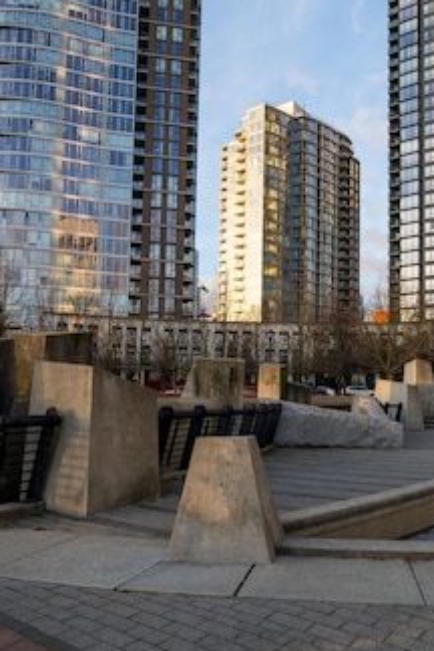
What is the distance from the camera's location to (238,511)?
18.4 feet

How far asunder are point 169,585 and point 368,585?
1.71 metres

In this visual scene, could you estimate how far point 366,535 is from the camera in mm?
7204

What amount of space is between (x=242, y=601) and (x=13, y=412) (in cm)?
546

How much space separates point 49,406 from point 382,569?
4715 mm

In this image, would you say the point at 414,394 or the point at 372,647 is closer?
the point at 372,647

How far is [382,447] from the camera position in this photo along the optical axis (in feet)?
54.1

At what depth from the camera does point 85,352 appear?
10.3 meters

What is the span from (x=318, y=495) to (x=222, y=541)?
3871mm

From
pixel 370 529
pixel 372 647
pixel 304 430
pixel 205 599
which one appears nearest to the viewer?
pixel 372 647

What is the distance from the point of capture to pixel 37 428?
763cm

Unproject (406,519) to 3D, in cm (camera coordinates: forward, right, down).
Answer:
(798, 274, 284)

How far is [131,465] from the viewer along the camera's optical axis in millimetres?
7988

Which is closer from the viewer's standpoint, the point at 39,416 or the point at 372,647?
the point at 372,647

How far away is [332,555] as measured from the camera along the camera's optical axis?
5.59 m

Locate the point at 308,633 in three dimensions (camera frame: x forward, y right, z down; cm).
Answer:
(389, 65, 219)

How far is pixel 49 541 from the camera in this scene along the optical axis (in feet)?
20.7

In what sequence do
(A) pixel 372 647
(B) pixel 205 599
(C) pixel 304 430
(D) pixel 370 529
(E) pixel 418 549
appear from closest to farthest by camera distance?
(A) pixel 372 647 < (B) pixel 205 599 < (E) pixel 418 549 < (D) pixel 370 529 < (C) pixel 304 430

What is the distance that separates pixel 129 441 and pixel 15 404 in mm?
2202

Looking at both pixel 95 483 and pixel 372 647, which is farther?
pixel 95 483

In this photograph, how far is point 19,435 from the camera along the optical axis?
750cm

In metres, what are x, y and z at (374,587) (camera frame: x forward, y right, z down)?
(4.72, 1.35, 2.27)

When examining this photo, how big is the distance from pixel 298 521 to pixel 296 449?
32.2 feet
